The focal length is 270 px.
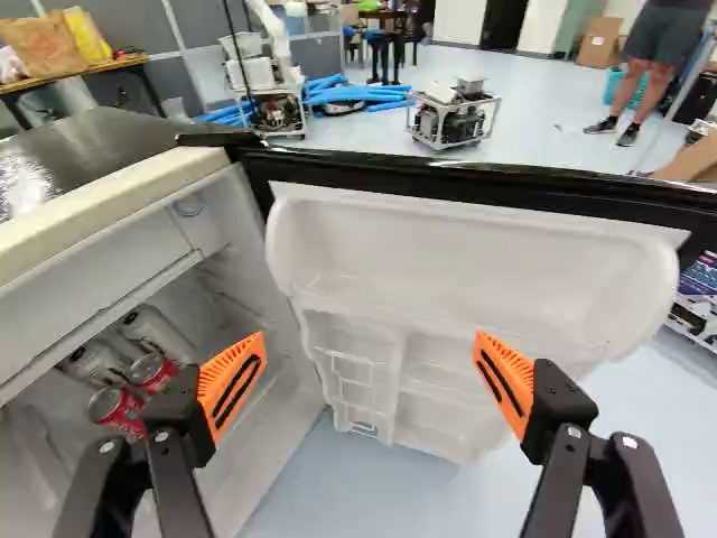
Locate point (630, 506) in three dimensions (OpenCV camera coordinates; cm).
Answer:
(8.5, 7.4, 8.2)

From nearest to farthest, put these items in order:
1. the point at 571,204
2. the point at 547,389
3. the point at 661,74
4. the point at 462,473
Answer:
the point at 547,389, the point at 571,204, the point at 462,473, the point at 661,74

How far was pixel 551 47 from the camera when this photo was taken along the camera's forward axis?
15.656 feet

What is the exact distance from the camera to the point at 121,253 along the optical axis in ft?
1.014

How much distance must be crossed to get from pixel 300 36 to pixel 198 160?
3.569 meters

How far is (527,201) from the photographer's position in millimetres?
228

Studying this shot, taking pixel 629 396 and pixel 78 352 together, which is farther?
pixel 629 396

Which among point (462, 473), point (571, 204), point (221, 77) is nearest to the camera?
point (571, 204)

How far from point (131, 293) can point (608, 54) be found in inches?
262.75

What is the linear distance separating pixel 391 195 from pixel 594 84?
5260 millimetres

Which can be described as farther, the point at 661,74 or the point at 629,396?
the point at 661,74

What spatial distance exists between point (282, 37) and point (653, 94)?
115.89 inches

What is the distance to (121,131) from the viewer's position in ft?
1.039

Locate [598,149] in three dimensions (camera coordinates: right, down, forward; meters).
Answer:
(1.881, -1.068, 2.147)

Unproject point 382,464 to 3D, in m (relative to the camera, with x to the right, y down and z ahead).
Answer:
(0.038, 0.516, 0.743)

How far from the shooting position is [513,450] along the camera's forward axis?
760 mm

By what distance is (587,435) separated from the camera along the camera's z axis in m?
0.106

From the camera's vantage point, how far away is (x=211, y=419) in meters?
0.121

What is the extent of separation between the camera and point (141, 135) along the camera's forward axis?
304 millimetres

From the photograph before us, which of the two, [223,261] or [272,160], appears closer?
[272,160]

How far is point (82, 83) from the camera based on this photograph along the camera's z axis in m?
2.025

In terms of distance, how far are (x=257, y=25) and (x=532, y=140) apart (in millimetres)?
2566

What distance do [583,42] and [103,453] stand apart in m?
6.874
